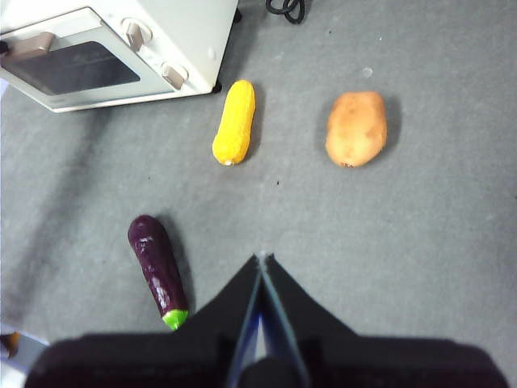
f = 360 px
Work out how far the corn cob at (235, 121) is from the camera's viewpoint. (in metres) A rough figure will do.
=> Approximately 0.48 metres.
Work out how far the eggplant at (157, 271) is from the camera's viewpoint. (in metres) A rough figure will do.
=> Approximately 0.44 metres.
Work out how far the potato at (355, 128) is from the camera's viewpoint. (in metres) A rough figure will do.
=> Approximately 0.38 metres.
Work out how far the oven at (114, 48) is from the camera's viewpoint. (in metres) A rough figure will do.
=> Approximately 0.48 metres.
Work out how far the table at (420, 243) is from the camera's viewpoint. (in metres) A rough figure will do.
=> Approximately 0.36 metres.
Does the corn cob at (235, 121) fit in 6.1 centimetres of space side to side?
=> Yes.
